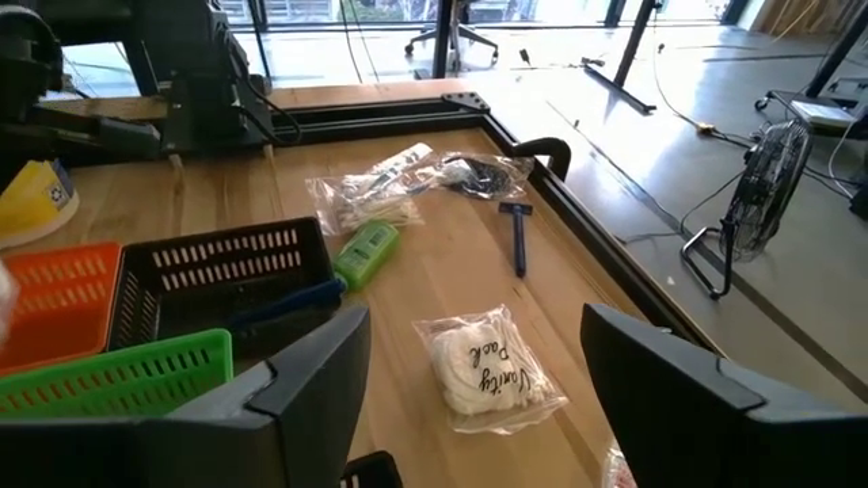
To line the gripper up with the dark razor, it needs to move 69 millimetres to the right.
Counting only the direction the gripper points, the green tube is ahead of the jaw tips by 286 millimetres.
Ignoring sideways offset, the dark razor is ahead of the fingertips along the gripper's axis by 350 millimetres.
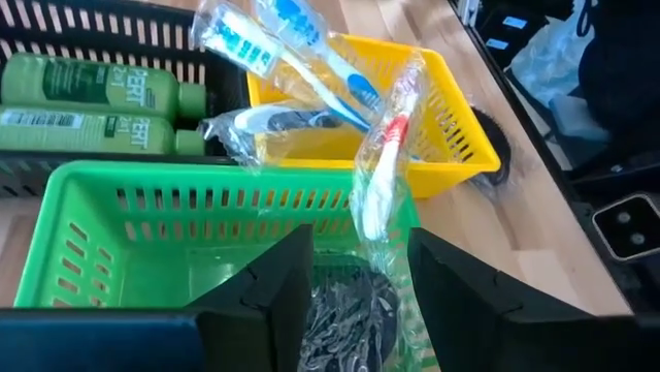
To line the gripper up with the green basket seen at (155, 226), it needs to move 95 millimetres to the left.
Counting only the direction the gripper points, the green basket seen at (155, 226) is ahead of the jaw tips by 47 millimetres.
Ignoring sideways offset, the yellow basket seen at (454, 114) is ahead of the fingertips along the gripper's axis by 152 millimetres.
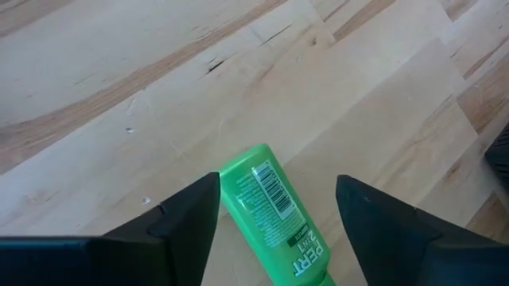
Counting only the direction the gripper points, the small green tube is ahead of the jaw tips by 19 millimetres.
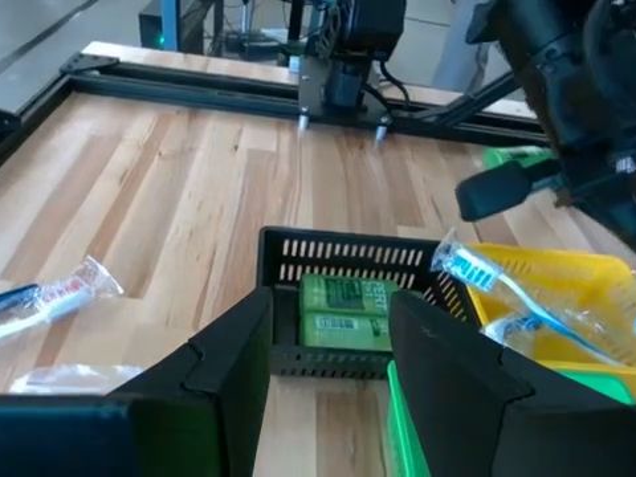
Counting only the direction the gripper points, the black basket seen at (345, 252) is ahead of the jaw tips by 229 millimetres.
